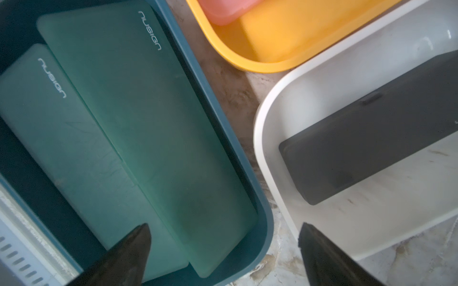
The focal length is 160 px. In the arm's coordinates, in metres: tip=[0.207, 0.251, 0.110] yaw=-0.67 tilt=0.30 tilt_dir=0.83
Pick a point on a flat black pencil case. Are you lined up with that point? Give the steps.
Flat black pencil case: at (371, 138)
Spot straight below the gripper: (225, 196)
Gap right in the picture ≈ 0.146 m
Gap up in the picture ≈ 0.043 m
Picture right, in the arm's axes = (cos(yaw), sin(yaw)) = (cos(-0.67), sin(-0.67)) = (0.784, -0.621)
Picture up, in the arm's axes = (-sin(yaw), cos(yaw)) = (0.621, 0.784)
Move = gap right × picture right + gap up × picture up = 0.146 × (0.784, -0.621) + 0.043 × (0.621, 0.784) = (0.141, -0.057) m
New position = tip + move = (0.207, 0.251) + (0.141, -0.057) = (0.348, 0.194) m
Length of the move = √(0.141² + (-0.057)²) = 0.152 m
Lined up (within 0.02 m)? 0.152 ≥ 0.02, so no
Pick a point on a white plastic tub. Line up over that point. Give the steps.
White plastic tub: at (322, 81)
Spot straight below the gripper: (225, 196)
Gap right in the picture ≈ 0.105 m
Gap up in the picture ≈ 0.097 m
Picture right, in the arm's axes = (cos(yaw), sin(yaw)) = (cos(-0.67), sin(-0.67)) = (0.784, -0.621)
Picture up, in the arm's axes = (-sin(yaw), cos(yaw)) = (0.621, 0.784)
Move = gap right × picture right + gap up × picture up = 0.105 × (0.784, -0.621) + 0.097 × (0.621, 0.784) = (0.143, 0.011) m
New position = tip + move = (0.207, 0.251) + (0.143, 0.011) = (0.350, 0.262) m
Length of the move = √(0.143² + 0.011²) = 0.143 m
Already lined up (within 0.02 m)? 0.143 ≥ 0.02, so no
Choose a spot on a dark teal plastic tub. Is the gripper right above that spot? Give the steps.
Dark teal plastic tub: at (221, 124)
Spot straight below the gripper: (225, 196)
Gap right in the picture ≈ -0.003 m
Gap up in the picture ≈ 0.059 m
Picture right, in the arm's axes = (cos(yaw), sin(yaw)) = (cos(-0.67), sin(-0.67)) = (0.784, -0.621)
Picture up, in the arm's axes = (-sin(yaw), cos(yaw)) = (0.621, 0.784)
Move = gap right × picture right + gap up × picture up = -0.003 × (0.784, -0.621) + 0.059 × (0.621, 0.784) = (0.034, 0.048) m
New position = tip + move = (0.207, 0.251) + (0.034, 0.048) = (0.241, 0.299) m
Length of the move = √(0.034² + 0.048²) = 0.059 m
Lined up (within 0.02 m)? 0.059 ≥ 0.02, so no
